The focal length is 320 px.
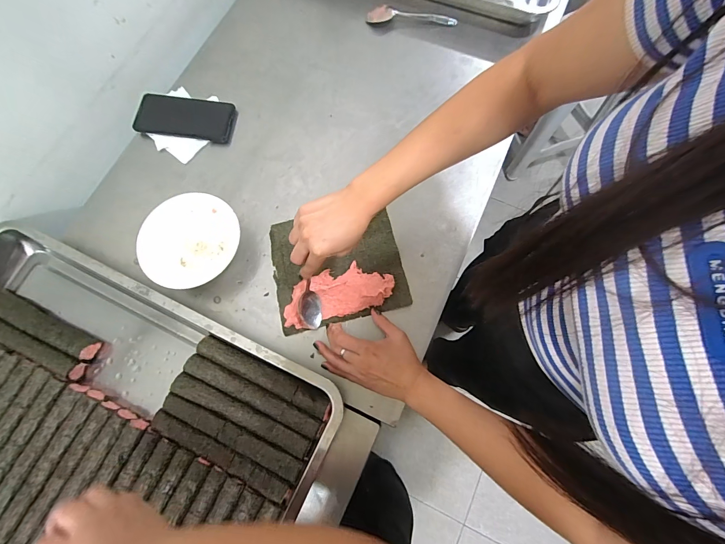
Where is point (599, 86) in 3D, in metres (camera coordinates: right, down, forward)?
(0.197, -0.154, 0.269)

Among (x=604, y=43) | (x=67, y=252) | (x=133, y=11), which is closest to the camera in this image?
(x=604, y=43)

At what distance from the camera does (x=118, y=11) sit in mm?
526

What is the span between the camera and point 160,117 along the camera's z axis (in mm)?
576

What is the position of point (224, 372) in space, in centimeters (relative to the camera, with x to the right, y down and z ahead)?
(-18.8, 13.7, 44.2)

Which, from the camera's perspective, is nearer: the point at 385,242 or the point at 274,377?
the point at 274,377

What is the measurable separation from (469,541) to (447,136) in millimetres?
1291

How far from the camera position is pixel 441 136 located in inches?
13.29

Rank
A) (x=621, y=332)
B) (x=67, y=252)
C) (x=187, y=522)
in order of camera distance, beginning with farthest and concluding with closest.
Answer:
(x=67, y=252) → (x=187, y=522) → (x=621, y=332)

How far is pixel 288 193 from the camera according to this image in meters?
0.542

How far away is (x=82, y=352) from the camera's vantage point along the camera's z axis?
0.456 metres

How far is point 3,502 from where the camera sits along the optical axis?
15.94 inches

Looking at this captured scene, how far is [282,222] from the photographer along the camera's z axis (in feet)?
1.727

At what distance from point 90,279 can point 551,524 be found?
26.13 inches

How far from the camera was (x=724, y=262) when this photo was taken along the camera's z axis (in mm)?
133

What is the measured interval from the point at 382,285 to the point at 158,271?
343mm

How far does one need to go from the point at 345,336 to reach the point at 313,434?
0.133 meters

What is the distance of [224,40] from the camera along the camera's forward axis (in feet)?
2.029

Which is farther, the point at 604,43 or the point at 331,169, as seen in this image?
the point at 331,169

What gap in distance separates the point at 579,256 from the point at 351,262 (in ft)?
1.143

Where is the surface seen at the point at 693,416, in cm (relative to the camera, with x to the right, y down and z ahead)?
(13.8, 6.0, 13.5)

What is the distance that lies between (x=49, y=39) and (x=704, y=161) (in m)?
0.761
